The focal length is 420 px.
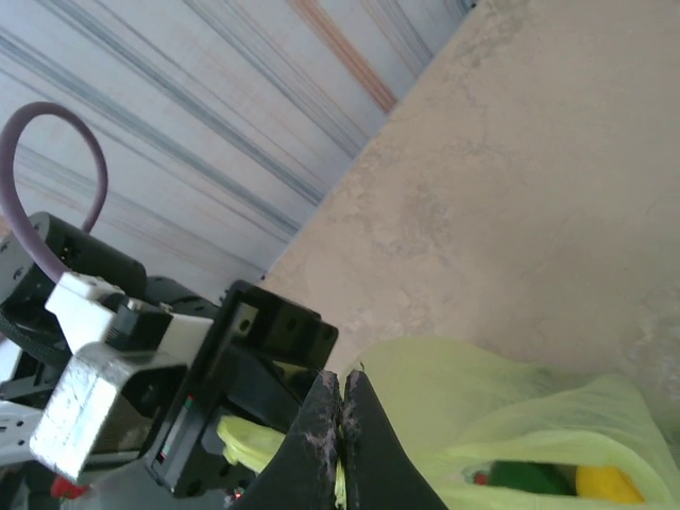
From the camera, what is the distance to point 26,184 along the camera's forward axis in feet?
1.879

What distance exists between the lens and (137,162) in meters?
0.628

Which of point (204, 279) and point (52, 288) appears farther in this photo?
point (204, 279)

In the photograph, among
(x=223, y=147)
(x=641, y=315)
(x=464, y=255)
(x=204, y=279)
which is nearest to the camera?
(x=641, y=315)

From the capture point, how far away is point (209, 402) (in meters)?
0.185

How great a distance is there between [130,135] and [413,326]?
1.586ft

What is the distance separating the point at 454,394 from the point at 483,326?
81 mm

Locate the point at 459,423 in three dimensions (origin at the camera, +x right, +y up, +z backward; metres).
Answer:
(0.124, -0.174, -0.424)

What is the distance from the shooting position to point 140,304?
0.501 ft

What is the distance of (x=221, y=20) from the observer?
591mm

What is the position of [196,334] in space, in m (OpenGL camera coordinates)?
(-0.063, -0.036, -0.185)

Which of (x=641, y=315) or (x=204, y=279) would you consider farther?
(x=204, y=279)

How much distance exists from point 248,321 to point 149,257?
0.579 m

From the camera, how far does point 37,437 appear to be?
0.138 metres

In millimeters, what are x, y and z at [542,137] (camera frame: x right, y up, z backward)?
(252, 141, -511)

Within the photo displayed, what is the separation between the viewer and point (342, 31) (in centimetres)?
68.1

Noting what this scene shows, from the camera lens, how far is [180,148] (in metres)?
0.648

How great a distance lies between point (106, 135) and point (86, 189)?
87 mm

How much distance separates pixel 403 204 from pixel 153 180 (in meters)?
0.389

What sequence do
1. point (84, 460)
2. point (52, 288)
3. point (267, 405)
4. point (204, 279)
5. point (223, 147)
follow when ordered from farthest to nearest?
point (204, 279), point (223, 147), point (52, 288), point (267, 405), point (84, 460)

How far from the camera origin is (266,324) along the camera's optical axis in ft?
0.686

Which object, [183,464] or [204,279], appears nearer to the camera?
[183,464]

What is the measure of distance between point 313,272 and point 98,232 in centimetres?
34.3
